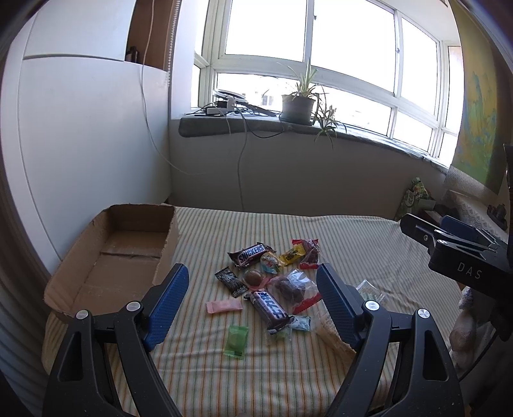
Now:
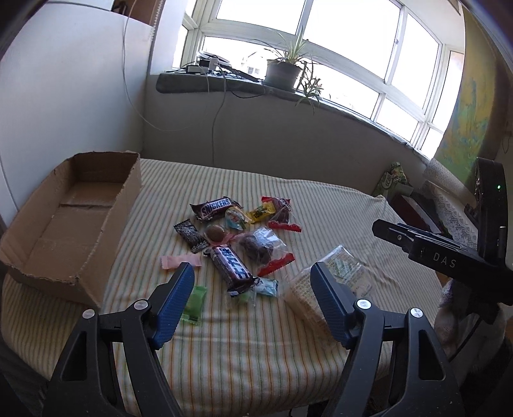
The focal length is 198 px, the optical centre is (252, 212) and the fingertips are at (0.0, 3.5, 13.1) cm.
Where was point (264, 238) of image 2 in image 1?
[296, 280]
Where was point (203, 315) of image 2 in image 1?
[247, 350]
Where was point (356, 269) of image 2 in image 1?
[380, 300]
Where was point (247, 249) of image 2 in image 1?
[282, 291]
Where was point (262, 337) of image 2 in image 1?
[297, 366]
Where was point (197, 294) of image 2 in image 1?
[240, 333]
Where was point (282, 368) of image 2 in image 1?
[314, 390]
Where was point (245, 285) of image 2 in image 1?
[282, 323]
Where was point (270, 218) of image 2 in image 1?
[301, 260]
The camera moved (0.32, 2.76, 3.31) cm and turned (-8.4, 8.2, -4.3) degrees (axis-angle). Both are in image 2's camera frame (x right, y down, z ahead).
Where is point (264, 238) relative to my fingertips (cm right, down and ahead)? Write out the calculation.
Same point in image 1: (296, 280)
Lens distortion: too large to triangulate
Estimated depth ~ 25.4 cm
Right of the camera = (x - centre x) * depth / focal length = (264 - 252) * 25.4 / 198 = 1.5 cm
Down from the camera = (y - centre y) * depth / focal length = (238 - 212) * 25.4 / 198 = 3.3 cm
From the fingertips = (right, down, depth) - fingertips = (1.5, 3.3, 25.4) - (0.0, 3.5, 13.1) = (1.5, -0.2, 12.3) cm
Would the fingertips close on that exact spot? no
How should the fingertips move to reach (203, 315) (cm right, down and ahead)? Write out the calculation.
Same point in image 1: (247, 350)
Lens distortion: too large to triangulate
Estimated depth ~ 18.0 cm
Right of the camera ~ -5.1 cm
Down from the camera ~ 10.6 cm
From the fingertips = (right, down, depth) - fingertips = (-5.1, 10.6, 18.0) - (0.0, 3.5, 13.1) = (-5.1, 7.1, 4.9) cm
Would the fingertips close on that exact spot? no
